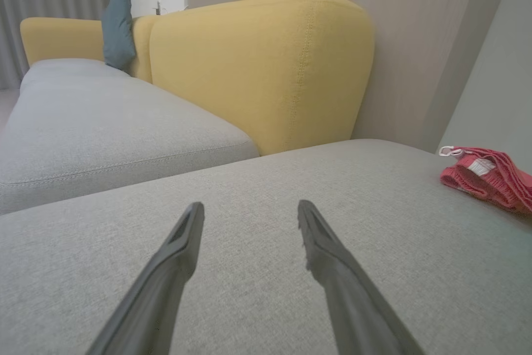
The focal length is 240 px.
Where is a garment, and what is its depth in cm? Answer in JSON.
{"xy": [500, 182], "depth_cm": 30.4}
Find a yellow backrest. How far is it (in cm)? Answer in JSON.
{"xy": [254, 73], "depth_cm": 64.5}
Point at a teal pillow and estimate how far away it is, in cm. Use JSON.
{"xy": [117, 31], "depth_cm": 141.8}
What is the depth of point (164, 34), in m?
1.100
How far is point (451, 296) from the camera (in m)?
0.189
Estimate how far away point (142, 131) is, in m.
0.529
